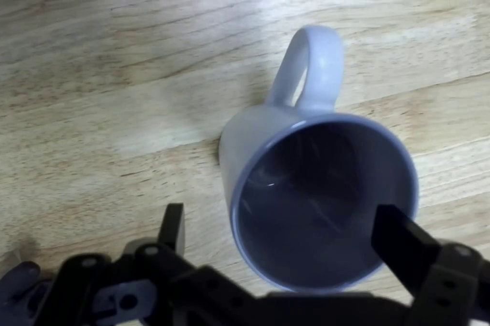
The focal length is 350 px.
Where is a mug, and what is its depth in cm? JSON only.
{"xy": [316, 164], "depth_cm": 24.8}
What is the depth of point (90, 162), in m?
0.267
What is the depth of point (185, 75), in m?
0.254
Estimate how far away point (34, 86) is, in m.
0.248
